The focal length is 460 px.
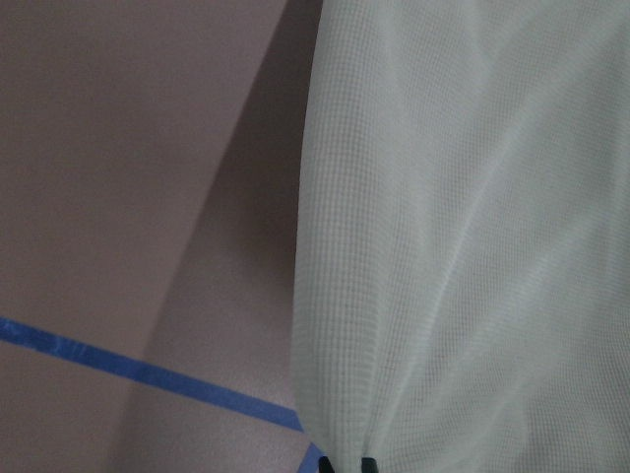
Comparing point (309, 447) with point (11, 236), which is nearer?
point (11, 236)

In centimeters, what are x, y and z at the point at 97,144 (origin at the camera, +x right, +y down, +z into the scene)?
(-9.5, -4.1, 19.9)

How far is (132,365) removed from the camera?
0.691 feet

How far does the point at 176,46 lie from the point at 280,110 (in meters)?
0.053

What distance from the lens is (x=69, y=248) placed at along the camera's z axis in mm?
200

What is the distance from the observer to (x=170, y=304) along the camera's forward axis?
21.3 centimetres

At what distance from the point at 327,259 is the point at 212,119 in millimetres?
104

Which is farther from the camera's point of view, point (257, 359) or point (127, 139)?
point (257, 359)

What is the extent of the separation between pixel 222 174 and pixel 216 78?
0.044m

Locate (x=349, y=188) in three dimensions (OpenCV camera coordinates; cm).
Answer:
(1.1, -1.7, 15.2)

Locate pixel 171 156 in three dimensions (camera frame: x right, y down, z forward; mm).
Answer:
(-65, -38, 208)

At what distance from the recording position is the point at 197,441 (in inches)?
8.74

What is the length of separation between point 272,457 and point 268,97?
17.9cm

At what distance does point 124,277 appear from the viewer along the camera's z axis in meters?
0.207

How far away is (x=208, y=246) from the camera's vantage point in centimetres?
21.7

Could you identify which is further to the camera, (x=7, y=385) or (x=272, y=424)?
(x=272, y=424)

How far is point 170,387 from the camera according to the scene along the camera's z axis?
8.51 inches

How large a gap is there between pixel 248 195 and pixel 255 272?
37 millimetres

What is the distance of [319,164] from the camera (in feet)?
0.507

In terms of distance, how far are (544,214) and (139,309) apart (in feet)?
0.669

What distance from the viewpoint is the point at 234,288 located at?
0.221 metres
